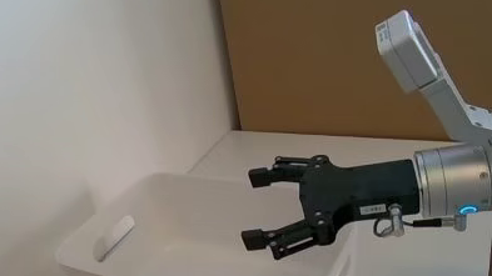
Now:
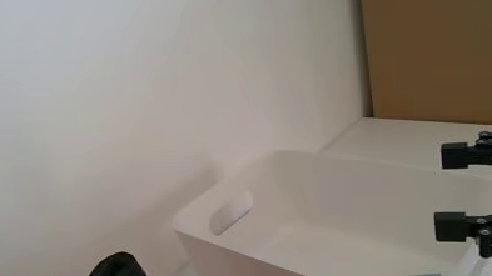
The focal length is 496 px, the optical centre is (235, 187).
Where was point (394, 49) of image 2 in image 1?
[256, 69]
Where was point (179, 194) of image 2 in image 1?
[57, 223]
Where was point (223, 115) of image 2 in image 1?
[97, 140]
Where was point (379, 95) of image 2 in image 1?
[243, 108]
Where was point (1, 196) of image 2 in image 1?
out of view
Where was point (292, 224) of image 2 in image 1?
[173, 242]
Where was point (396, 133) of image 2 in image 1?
[262, 146]
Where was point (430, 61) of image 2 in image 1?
[288, 80]
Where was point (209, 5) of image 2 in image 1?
[77, 32]
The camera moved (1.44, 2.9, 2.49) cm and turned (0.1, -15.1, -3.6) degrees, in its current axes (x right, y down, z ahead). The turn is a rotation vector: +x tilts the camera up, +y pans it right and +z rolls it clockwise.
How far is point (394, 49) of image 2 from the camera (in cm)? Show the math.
Match in image 1: (256, 69)
Lens distortion: small
With the camera's turn undone = (256, 69) rotated by (-0.1, 15.1, 3.6) degrees = (399, 70)
Shift in y = 70 - 49 = 21 px
Pixels from centre = 70 - 187 = -117 px
Depth = (focal length * move down - pixels from centre * move ahead) / shift = (496 * 2.9 - (-117) * 2.49) / 21 = (1438.4 - (-291.33)) / 21 = 1729.73 / 21 = 82.4 cm
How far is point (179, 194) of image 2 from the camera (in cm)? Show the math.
Match in image 1: (57, 223)
Lens distortion: small
With the camera's turn undone = (57, 223) rotated by (-0.1, 15.1, 3.6) degrees = (193, 215)
Shift in y = 215 - 194 = 21 px
Pixels from centre = 215 - 187 = 28 px
Depth = (focal length * move down - pixels from centre * move ahead) / shift = (496 * 2.9 - 28 * 2.49) / 21 = (1438.4 - 69.72) / 21 = 1368.68 / 21 = 65.2 cm
